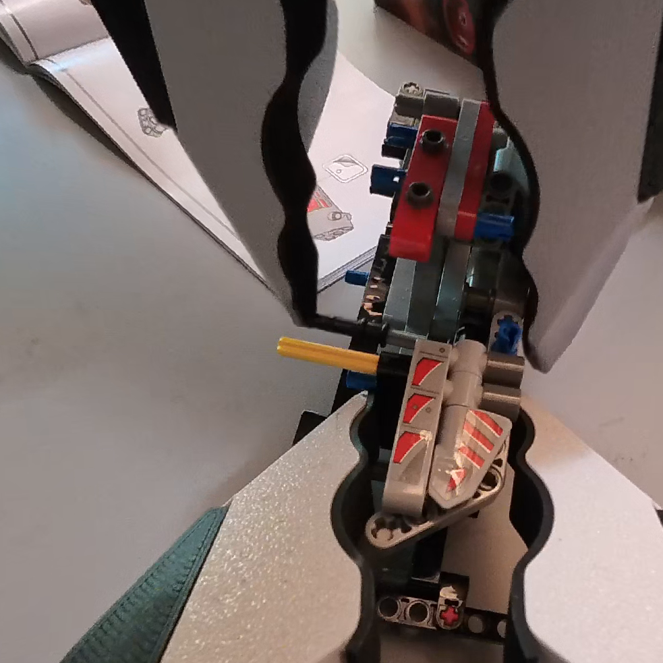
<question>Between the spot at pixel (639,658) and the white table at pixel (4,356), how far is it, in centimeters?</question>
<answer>Best guess: 21.7 cm.</answer>
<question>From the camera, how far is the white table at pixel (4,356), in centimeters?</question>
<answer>21.4 cm.</answer>
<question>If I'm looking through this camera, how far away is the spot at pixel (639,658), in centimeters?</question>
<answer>Roughly 5.5 cm.</answer>
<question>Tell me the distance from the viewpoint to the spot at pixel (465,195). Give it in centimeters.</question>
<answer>I'd estimate 11.7 cm.</answer>
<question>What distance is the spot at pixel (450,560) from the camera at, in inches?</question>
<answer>Maybe 6.0 in.</answer>
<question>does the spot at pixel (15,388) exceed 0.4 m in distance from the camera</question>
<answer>no</answer>
